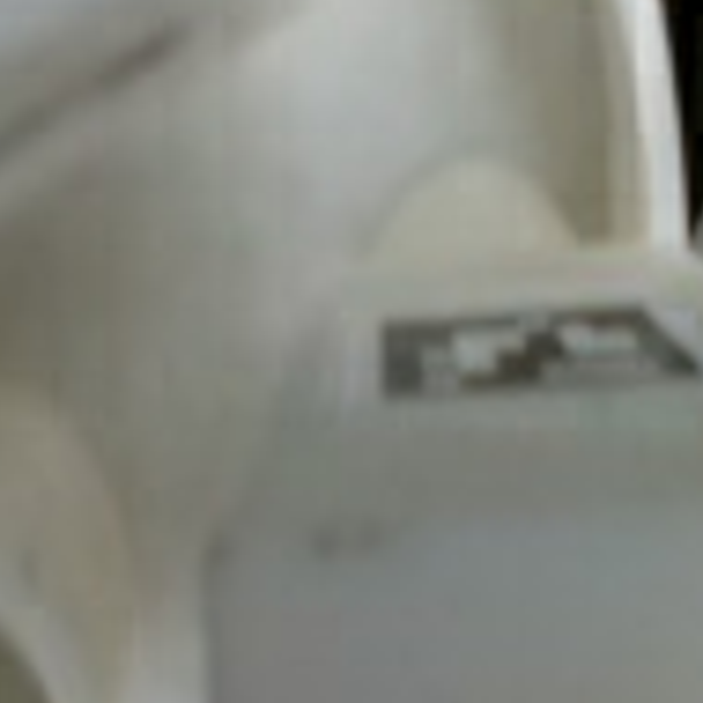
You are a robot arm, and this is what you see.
What's the depth of the curved notched seat drum @ x=18, y=388 in this frame? Answer: 5.5 inches.
camera to the spot at x=114, y=314 distance pls Answer: 5.4 inches.
How far are the curved notched seat drum @ x=18, y=388 and the spot at x=129, y=218 from each other? Answer: 0.7 inches.
For this image, determine the depth of the spot at x=129, y=218. Answer: 5.4 inches.
Distance between the spot at x=114, y=314 and the spot at x=136, y=654 please Answer: 0.9 inches.
depth of the spot at x=92, y=484 Answer: 5.5 inches.
need distance the spot at x=247, y=99 to the spot at x=181, y=447 Answer: 1.0 inches.
Camera-to-spot at x=136, y=654 range? Answer: 5.7 inches.
